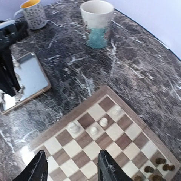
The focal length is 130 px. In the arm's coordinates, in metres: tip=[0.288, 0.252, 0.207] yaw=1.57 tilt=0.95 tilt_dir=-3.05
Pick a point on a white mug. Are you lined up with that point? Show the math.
White mug: pixel (96, 19)
Where the gripper would land, going straight down: (82, 155)
Gap right in the picture ≈ 0.053 m
Gap up in the picture ≈ 0.305 m
Picture right, in the arm's axes = (cos(yaw), sin(yaw)) = (cos(1.57), sin(1.57)) = (0.001, 1.000)
Picture up, in the arm's axes = (-sin(yaw), cos(yaw)) = (-1.000, 0.001)
Move = gap right · picture right + gap up · picture up = 0.053 · (0.001, 1.000) + 0.305 · (-1.000, 0.001) = (-0.305, 0.053) m
New position = tip + move = (0.288, 0.252) + (-0.305, 0.053) = (-0.017, 0.305) m
Length of the move = √((-0.305)² + 0.053²) = 0.310 m
Lined up (within 0.02 m)? 0.310 ≥ 0.02, so no
